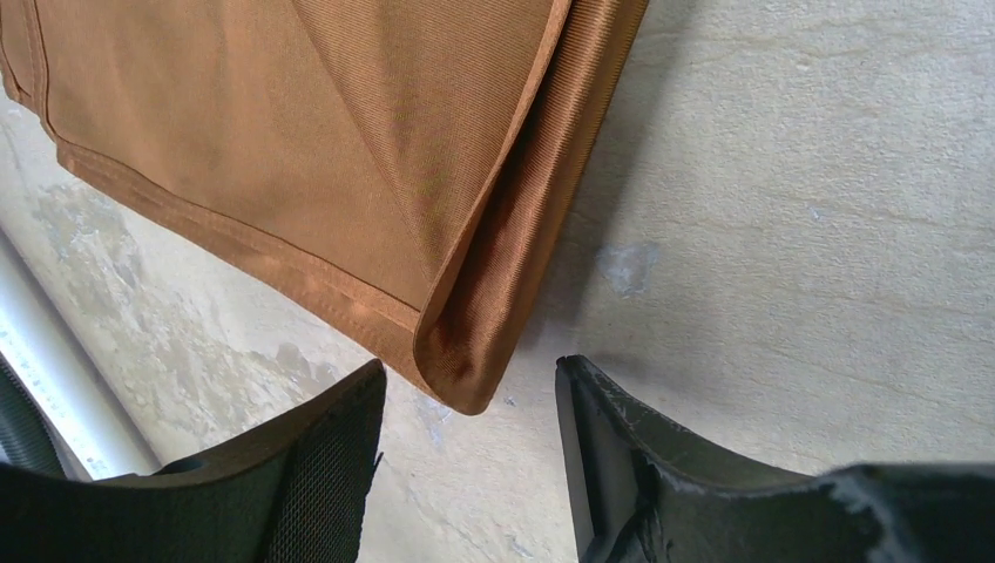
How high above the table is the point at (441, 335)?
The point at (441, 335) is 2.4 cm above the table.
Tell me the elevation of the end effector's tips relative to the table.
To bring its tips level with the table, the hand must descend 2.0 cm.
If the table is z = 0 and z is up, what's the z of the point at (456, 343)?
Measured up from the table, the point at (456, 343) is at 2.4 cm.
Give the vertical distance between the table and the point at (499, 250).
The point at (499, 250) is 2.0 cm above the table.
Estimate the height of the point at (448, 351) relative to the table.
Measured up from the table, the point at (448, 351) is at 2.5 cm.
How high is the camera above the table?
The lens's height over the table is 13.0 cm.
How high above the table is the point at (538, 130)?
Measured up from the table, the point at (538, 130) is at 1.8 cm.
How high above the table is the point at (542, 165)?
Relative to the table, the height of the point at (542, 165) is 1.9 cm.
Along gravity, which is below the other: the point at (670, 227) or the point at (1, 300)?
The one that's lower is the point at (670, 227).
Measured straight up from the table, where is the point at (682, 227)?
Relative to the table, the height of the point at (682, 227) is 0.0 cm.
